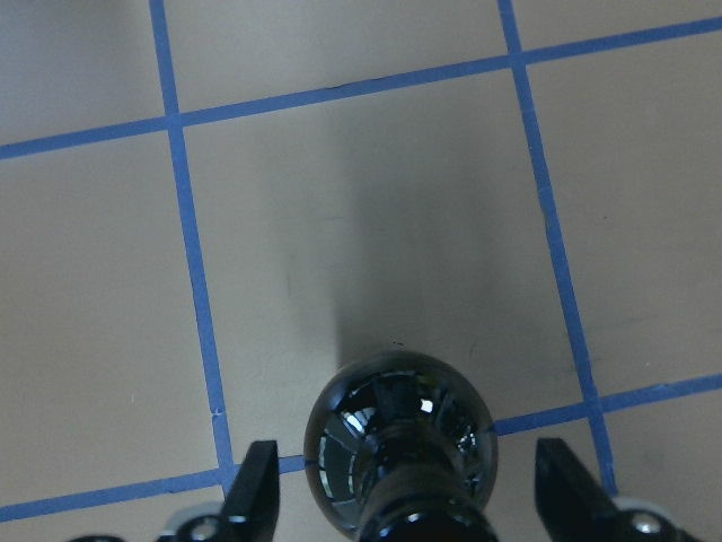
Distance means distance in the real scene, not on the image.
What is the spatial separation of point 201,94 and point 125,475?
0.26 meters

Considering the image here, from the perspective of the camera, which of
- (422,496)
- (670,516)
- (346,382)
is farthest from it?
(670,516)

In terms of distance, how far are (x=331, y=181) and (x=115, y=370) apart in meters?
0.19

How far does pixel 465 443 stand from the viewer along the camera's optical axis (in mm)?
180

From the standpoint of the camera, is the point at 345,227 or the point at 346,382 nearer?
the point at 346,382

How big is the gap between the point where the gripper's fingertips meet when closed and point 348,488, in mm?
42

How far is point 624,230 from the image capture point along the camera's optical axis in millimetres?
353

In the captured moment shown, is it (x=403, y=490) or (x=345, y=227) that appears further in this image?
(x=345, y=227)

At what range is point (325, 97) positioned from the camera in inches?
14.16

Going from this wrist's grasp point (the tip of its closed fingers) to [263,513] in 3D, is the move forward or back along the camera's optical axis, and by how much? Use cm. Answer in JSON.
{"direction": "back", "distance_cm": 4.5}

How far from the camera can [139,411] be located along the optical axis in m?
0.34

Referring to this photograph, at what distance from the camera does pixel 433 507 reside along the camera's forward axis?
4.00 inches

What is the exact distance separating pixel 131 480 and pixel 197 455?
4.6 cm

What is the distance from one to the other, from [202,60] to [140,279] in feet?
0.51

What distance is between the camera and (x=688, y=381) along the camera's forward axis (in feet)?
1.13

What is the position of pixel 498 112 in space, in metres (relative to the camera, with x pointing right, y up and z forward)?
(0.091, 0.109, 0.359)

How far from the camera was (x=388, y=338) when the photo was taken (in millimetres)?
347

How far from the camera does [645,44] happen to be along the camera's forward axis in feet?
1.19

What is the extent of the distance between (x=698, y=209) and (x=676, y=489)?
18.7cm

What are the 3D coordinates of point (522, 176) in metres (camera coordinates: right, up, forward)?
(0.107, 0.064, 0.356)

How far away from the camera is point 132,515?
0.34 m

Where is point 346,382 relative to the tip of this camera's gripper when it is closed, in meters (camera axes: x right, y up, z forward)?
(-0.019, 0.016, 0.038)

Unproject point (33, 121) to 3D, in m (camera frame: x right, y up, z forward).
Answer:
(-0.229, 0.102, 0.358)

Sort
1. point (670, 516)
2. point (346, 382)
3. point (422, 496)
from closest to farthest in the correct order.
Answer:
point (422, 496) < point (346, 382) < point (670, 516)

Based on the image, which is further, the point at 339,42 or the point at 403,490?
the point at 339,42

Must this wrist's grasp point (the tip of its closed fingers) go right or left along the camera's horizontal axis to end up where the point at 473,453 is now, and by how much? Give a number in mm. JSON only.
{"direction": "right", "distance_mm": 26}

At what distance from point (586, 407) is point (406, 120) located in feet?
0.74
